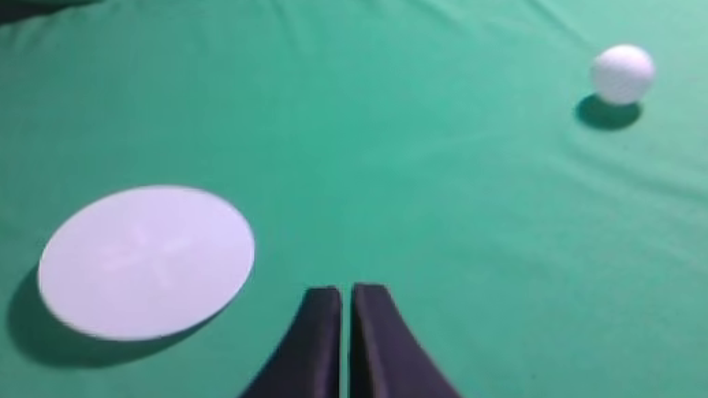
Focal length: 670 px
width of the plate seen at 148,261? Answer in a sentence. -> The plate seen at 148,261 has a width of 12.0 centimetres.
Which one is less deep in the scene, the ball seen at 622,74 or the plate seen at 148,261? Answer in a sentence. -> Between the ball seen at 622,74 and the plate seen at 148,261, the one that comes first in depth is the plate.
